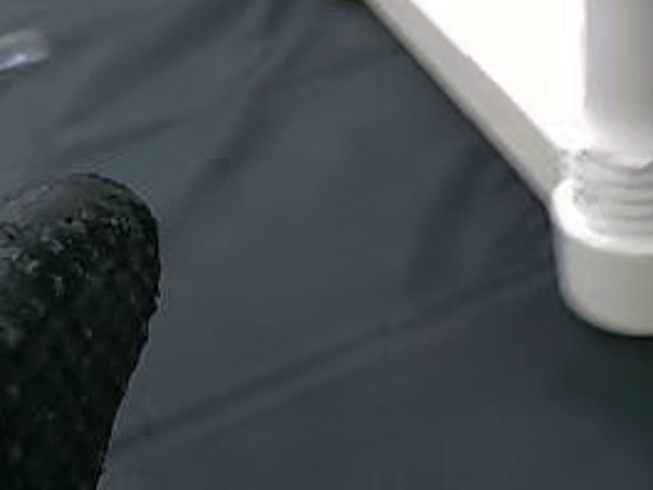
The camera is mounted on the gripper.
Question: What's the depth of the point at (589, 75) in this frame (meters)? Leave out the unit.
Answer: 0.270

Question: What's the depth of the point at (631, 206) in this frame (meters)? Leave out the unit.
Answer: 0.274

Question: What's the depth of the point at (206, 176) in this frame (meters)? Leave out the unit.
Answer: 0.415

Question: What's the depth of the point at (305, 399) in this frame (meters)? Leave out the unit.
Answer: 0.302

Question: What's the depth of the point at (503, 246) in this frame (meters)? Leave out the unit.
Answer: 0.343

